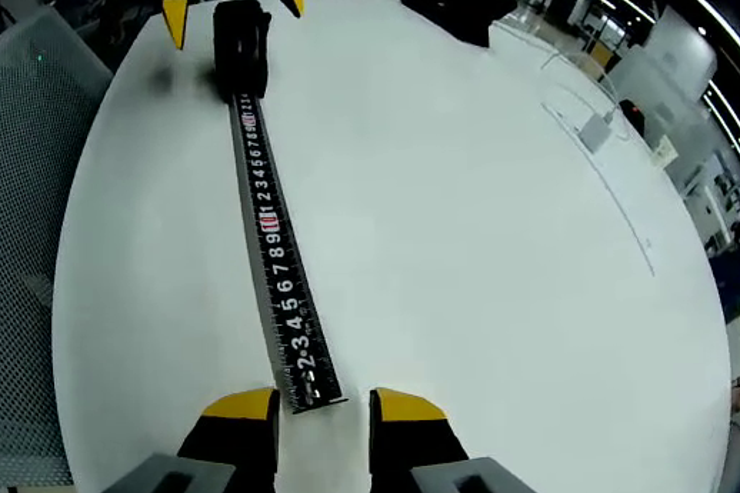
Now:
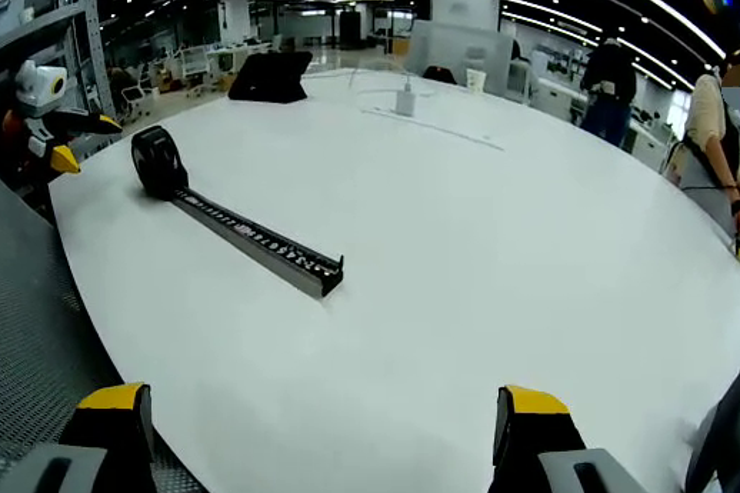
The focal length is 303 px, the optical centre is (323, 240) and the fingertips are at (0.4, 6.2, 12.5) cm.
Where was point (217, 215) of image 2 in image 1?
[257, 160]
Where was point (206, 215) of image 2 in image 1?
[245, 152]
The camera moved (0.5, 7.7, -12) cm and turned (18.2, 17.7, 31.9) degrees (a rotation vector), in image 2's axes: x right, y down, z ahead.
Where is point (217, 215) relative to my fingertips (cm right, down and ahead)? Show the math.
Same point in image 1: (257, 160)
Lens distortion: small
Corrected for the turn = (257, 160) rotated by (-18.2, -17.7, -31.9) degrees = (144, 330)
Disparity in y = 330 − 215 = 115 px
Pixels from centre = 330 − 240 = 90 px
Depth = (focal length × move down − pixels from centre × move ahead) ÷ disparity = (303 × 7.7 − 90 × (-12)) ÷ 115 = (2333.1 − (-1080)) ÷ 115 = 3413.1 ÷ 115 = 29.7 cm
Right of the camera ≈ -10.8 cm
Down from the camera ≈ -2.6 cm
From the fingertips = (right, down, depth) − fingertips = (-10.8, -2.6, 29.7) − (0.4, 6.2, 12.5) = (-11.2, -8.8, 17.2) cm
Would closing now pinch that exact spot? no
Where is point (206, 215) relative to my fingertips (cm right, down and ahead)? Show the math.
Same point in image 1: (245, 152)
Lens distortion: small
Corrected for the turn = (245, 152) rotated by (-18.2, -17.7, -31.9) degrees = (126, 330)
Disparity in y = 330 − 215 = 115 px
Pixels from centre = 330 − 240 = 90 px
Depth = (focal length × move down − pixels from centre × move ahead) ÷ disparity = (303 × 7.7 − 90 × (-12)) ÷ 115 = (2333.1 − (-1080)) ÷ 115 = 3413.1 ÷ 115 = 29.7 cm
Right of the camera ≈ -12.1 cm
Down from the camera ≈ -2.6 cm
From the fingertips = (right, down, depth) − fingertips = (-12.1, -2.6, 29.7) − (0.4, 6.2, 12.5) = (-12.5, -8.8, 17.2) cm
Would closing now pinch that exact spot? no
